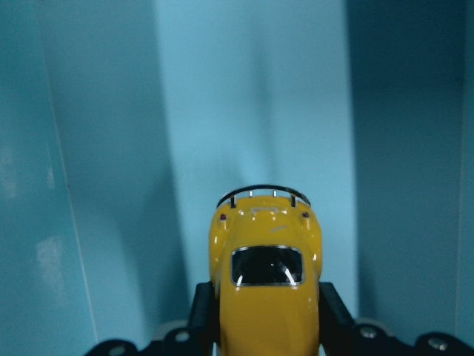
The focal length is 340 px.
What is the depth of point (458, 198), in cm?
19.3
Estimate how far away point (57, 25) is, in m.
0.178
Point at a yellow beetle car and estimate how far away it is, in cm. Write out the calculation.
Position in the image: (265, 248)
Endpoints: (209, 270), (321, 270)
Span in pixels = 321 - 209 = 112 px
True span ≈ 4.8 cm
Distance = focal length × true span / span in pixels = 340 × 4.8 / 112 = 14.6 cm
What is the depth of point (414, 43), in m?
0.178
